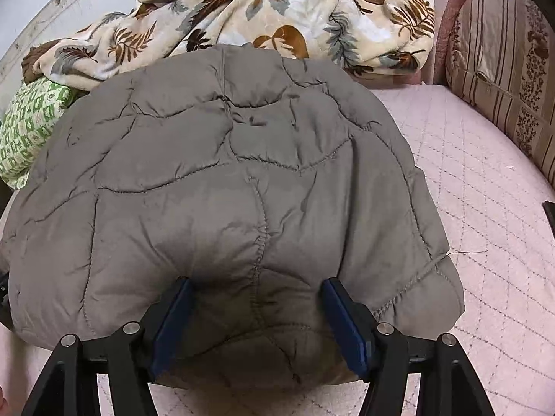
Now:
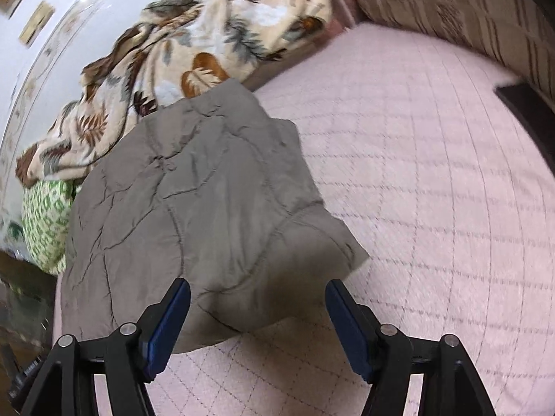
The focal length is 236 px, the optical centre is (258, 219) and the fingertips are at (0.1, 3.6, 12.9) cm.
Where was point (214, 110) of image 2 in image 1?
[313, 84]
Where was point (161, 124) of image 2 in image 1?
[242, 62]
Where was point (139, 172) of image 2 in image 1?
[191, 104]
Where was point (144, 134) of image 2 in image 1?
[215, 63]
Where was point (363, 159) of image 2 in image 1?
[447, 217]
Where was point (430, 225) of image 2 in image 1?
[490, 303]
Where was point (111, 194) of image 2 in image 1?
[132, 114]
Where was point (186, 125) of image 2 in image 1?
[274, 81]
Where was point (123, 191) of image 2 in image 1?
[153, 117]
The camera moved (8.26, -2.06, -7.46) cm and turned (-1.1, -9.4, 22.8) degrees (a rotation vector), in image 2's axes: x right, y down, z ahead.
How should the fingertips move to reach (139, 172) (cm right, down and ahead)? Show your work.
Same point in image 1: (191, 104)
Lens distortion: too large to triangulate
Estimated depth ~ 26.4 cm
Right of the camera ~ -14.8 cm
Down from the camera ~ -5.9 cm
Offset = (right, down, depth) - fingertips = (-14.8, -5.9, 26.4) - (0.1, 3.6, 12.9) = (-14.9, -9.5, 13.5) cm
Is that point where the fingertips would close? no
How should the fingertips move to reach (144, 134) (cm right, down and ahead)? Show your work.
Same point in image 1: (215, 63)
Lens distortion: large, but it mostly cancels out here
Without the rotation = (215, 63) rotated by (1.1, 9.4, -22.8) degrees = (197, 83)
Parallax in x = 197 - 144 = 53 px
Pixels from centre = 197 - 258 = -61 px
Depth = (focal length * move right - pixels from centre * move ahead) / parallax = (236 * 8.26 - (-61) * (-7.46)) / 53 = (1949.36 - 455.06) / 53 = 1494.3 / 53 = 28.2 cm
Right of the camera ~ -15.6 cm
Down from the camera ~ -11.7 cm
Offset = (right, down, depth) - fingertips = (-15.6, -11.7, 28.2) - (0.1, 3.6, 12.9) = (-15.7, -15.3, 15.3) cm
Is that point where the fingertips would close? no
